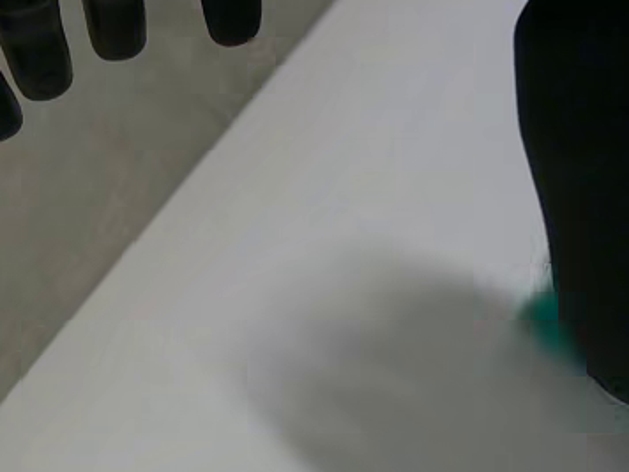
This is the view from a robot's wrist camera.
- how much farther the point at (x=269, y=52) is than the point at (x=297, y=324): 260 millimetres
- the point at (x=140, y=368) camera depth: 414 millimetres
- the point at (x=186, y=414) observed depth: 345 millimetres
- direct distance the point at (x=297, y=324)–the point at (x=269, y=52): 326 millimetres
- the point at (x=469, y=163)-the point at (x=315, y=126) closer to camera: the point at (x=469, y=163)
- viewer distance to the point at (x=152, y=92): 551 millimetres
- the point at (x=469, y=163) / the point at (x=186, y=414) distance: 184 millimetres
